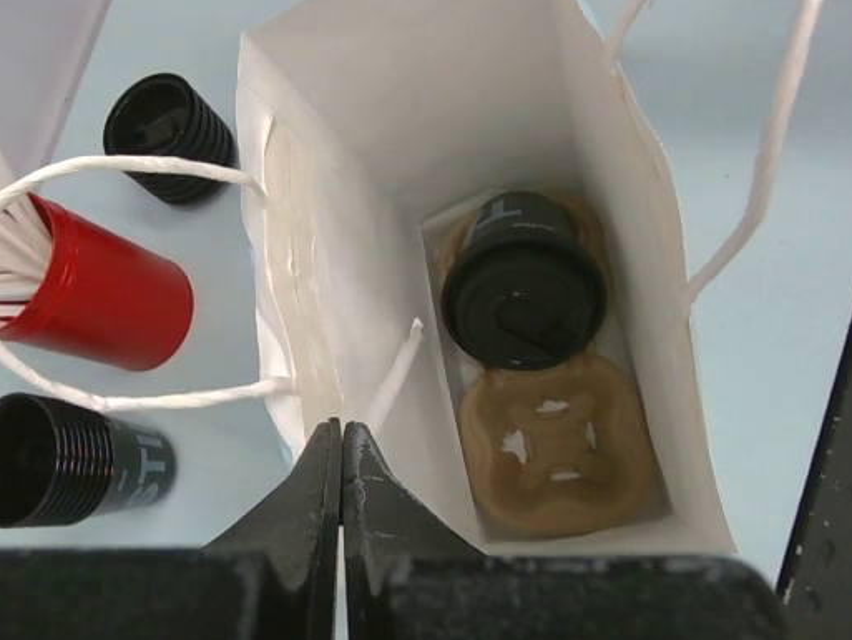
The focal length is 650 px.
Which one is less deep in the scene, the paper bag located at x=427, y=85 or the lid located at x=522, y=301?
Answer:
The paper bag
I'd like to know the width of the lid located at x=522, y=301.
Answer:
8.7 cm
